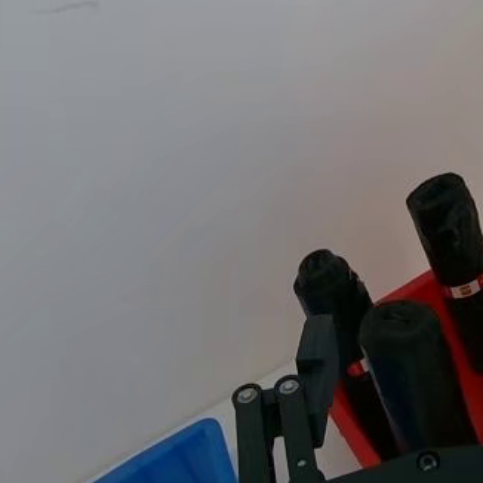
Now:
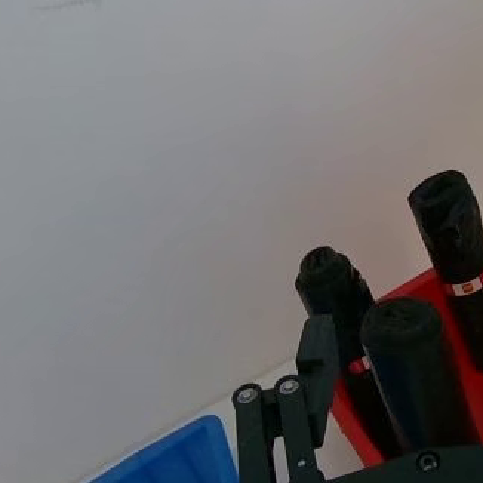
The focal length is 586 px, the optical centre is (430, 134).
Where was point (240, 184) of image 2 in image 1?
[239, 187]
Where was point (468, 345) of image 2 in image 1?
[467, 348]
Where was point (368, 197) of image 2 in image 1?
[366, 200]
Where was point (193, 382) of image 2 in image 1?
[191, 386]
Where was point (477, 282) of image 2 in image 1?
[476, 284]
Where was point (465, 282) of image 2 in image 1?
[464, 284]
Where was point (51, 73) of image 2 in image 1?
[49, 77]
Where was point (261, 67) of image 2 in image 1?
[259, 70]
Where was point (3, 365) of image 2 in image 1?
[1, 369]
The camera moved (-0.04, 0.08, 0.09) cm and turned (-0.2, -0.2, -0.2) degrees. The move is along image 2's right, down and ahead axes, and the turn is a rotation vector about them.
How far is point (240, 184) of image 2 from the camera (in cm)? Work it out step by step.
Match in image 1: (239, 187)
Lens distortion: small
Corrected for the turn = (239, 187) rotated by (0.2, 0.2, 0.2) degrees = (241, 184)
Shift in x = 241 - 240 = 1 px, too small to triangulate
Estimated depth ~ 49.4 cm
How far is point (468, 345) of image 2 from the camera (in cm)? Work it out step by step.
Match in image 1: (467, 348)
Lens distortion: small
Corrected for the turn = (467, 348) rotated by (0.2, 0.2, 0.2) degrees = (468, 346)
Shift in y = 346 - 345 = 1 px, too small to triangulate
Estimated depth ~ 44.2 cm
